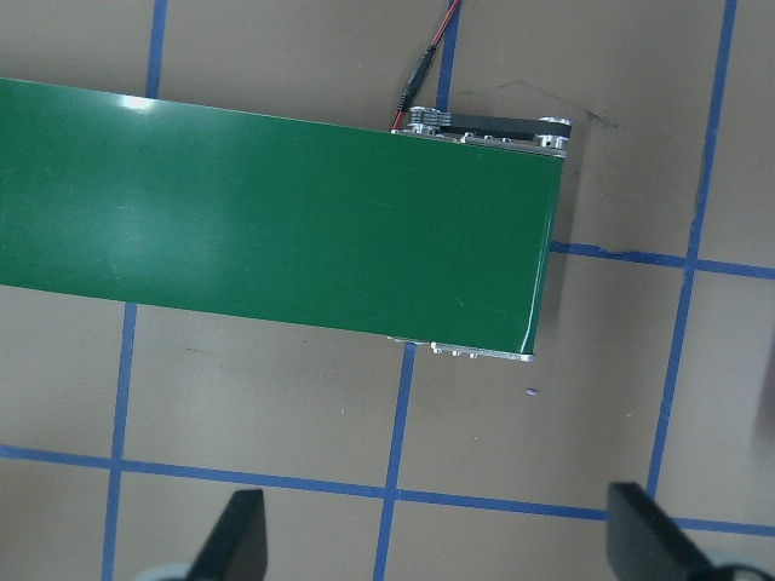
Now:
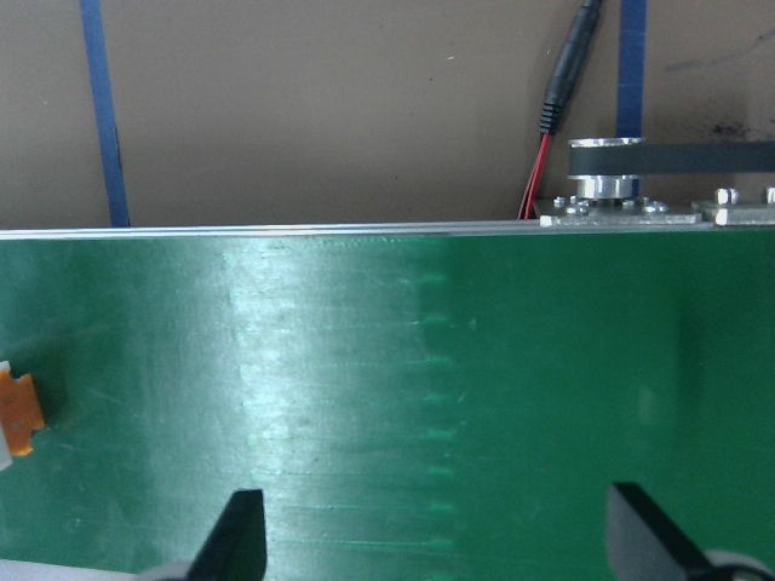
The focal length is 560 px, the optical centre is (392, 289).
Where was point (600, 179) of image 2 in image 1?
[421, 126]
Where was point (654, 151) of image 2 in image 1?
[443, 115]
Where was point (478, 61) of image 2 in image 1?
[372, 69]
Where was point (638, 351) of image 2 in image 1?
[426, 195]
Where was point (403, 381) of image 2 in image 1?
[317, 199]
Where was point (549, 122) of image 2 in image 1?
[402, 105]
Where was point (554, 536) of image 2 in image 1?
[379, 287]
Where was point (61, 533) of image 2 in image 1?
[92, 274]
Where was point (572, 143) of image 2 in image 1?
[410, 109]
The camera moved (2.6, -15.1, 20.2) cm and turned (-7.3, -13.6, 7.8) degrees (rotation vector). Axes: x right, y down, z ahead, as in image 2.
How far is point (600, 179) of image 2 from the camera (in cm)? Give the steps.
In image 1: (421, 126)
Lens distortion: small
With the camera's turn undone = (421, 126) rotated by (7.3, 13.6, -7.8) degrees = (533, 25)
Shift in y = 25 - 179 = -154 px
Pixels from centre = 25 - 289 = -264 px
Depth = (focal length * move down - pixels from centre * move ahead) / shift = (560 * (-15.1) - (-264) * 20.2) / (-154) = (-8456 - (-5332.8)) / (-154) = -3123.2 / (-154) = 20.3 cm
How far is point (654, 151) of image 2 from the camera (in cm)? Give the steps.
In image 1: (443, 115)
Lens distortion: small
With the camera's turn undone = (443, 115) rotated by (7.3, 13.6, -7.8) degrees = (556, 7)
Shift in y = 7 - 151 = -144 px
Pixels from centre = 7 - 289 = -282 px
Depth = (focal length * move down - pixels from centre * move ahead) / shift = (560 * (-15.1) - (-282) * 20.2) / (-144) = (-8456 - (-5696.4)) / (-144) = -2759.6 / (-144) = 19.2 cm
